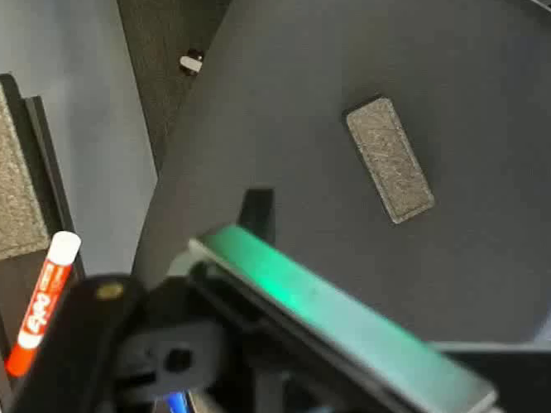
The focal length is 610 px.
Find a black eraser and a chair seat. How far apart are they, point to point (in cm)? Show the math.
Black eraser: pixel (390, 160), depth ≈ 63.3 cm
Chair seat: pixel (453, 31), depth ≈ 61.4 cm
Offset in the image plane ≈ 14.6 cm
Depth offset = 63.3 - 61.4 = 1.9 cm
Straight-line distance = √(offset in the image plane² + depth offset²) = √(14.6² + 1.9²) = 14.7 cm
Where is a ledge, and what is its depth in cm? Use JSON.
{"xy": [8, 284], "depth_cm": 45.3}
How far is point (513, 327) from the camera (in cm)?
66.2
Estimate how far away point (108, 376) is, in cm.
8.4
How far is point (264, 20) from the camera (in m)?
0.612
